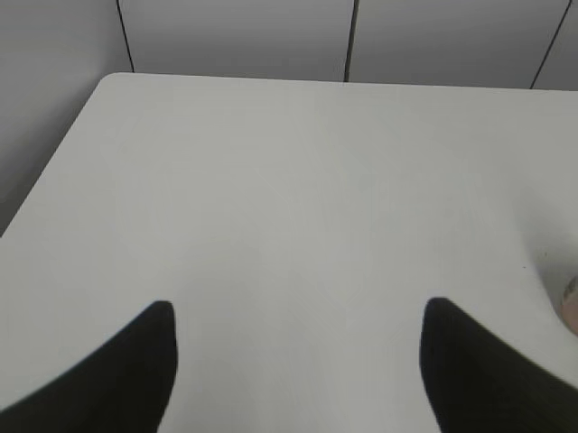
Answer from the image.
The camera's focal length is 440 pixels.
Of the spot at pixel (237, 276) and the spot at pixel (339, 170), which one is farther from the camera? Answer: the spot at pixel (339, 170)
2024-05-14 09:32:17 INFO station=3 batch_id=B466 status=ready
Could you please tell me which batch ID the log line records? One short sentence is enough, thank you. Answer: The batch ID recorded in the log line is B466.
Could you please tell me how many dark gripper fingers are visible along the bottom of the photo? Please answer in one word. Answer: Two
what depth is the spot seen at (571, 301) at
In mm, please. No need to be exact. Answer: 400 millimetres
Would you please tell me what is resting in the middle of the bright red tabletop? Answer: The surface is actually pale grey or white rather than bright red, and its middle is empty.
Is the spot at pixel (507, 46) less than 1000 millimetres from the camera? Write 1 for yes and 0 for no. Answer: 1
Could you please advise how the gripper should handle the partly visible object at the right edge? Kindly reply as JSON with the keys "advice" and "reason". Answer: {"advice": "Move the camera to bring the whole object into view before grasping, then close the gripper gently.", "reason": "The object is cut off by the edge of the photo, so its full shape can't be seen."}
